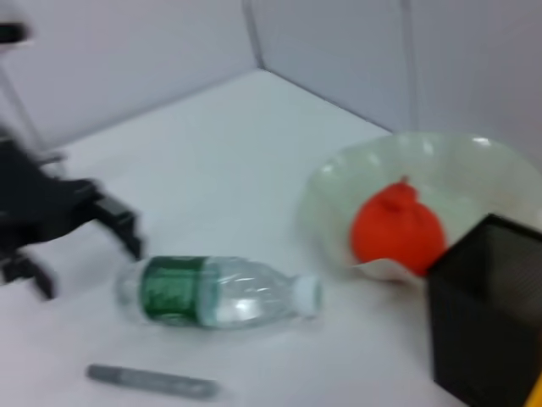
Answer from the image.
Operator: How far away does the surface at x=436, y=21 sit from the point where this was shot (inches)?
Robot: 20.1 in.
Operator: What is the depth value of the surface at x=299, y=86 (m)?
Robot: 0.828 m, roughly.
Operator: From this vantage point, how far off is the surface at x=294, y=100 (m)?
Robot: I'd estimate 0.793 m.
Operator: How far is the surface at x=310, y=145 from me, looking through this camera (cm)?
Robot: 67.5 cm, roughly.
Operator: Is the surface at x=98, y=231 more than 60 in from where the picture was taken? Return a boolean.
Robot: False
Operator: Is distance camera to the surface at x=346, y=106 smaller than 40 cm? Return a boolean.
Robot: False
